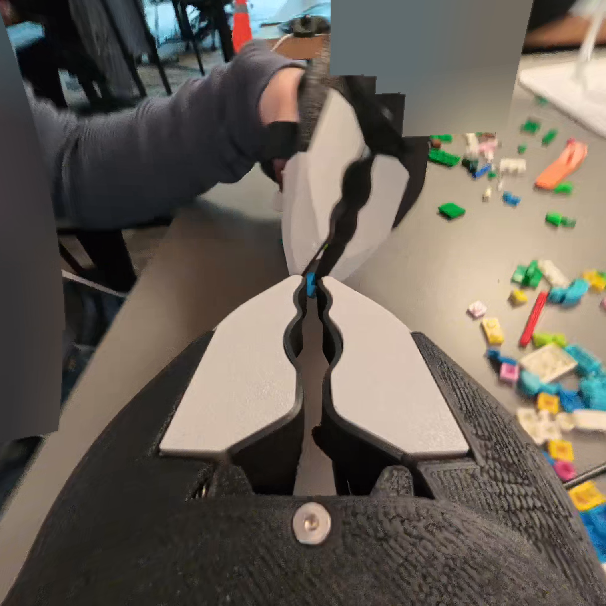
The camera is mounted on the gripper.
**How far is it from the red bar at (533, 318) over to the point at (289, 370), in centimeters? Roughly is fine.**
Roughly 18 centimeters

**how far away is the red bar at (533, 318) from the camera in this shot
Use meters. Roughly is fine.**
Roughly 0.19 meters

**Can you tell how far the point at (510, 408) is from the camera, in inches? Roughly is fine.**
Roughly 7 inches

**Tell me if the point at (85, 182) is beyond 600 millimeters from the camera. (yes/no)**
No

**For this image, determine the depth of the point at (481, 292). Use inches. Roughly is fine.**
Roughly 8 inches

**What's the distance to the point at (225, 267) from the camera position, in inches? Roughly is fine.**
Roughly 10 inches

